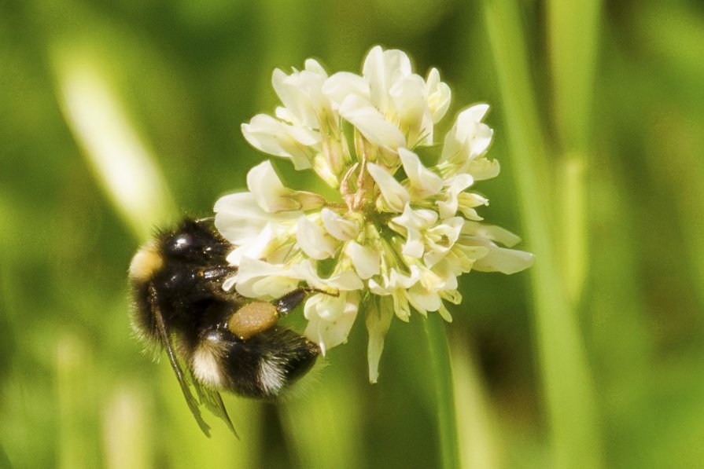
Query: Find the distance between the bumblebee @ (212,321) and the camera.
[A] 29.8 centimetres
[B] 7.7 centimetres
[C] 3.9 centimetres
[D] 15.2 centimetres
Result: B
